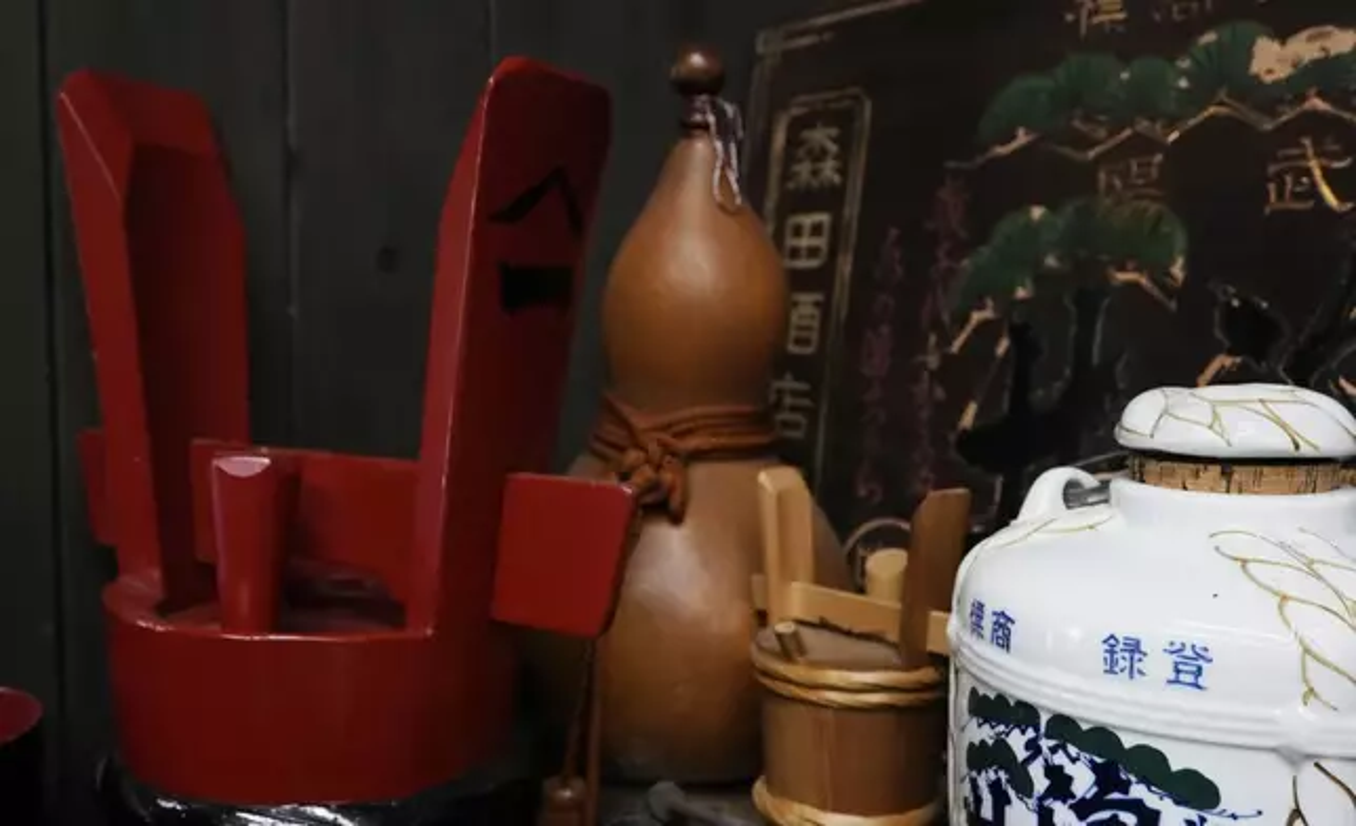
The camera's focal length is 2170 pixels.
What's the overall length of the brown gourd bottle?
Around 35.0 centimeters long.
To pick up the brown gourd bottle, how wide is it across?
Looks like 12.3 centimeters.
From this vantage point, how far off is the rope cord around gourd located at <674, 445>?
The depth is 104.9 centimeters.
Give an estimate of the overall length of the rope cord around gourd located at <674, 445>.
Somewhere around 9.0 centimeters.
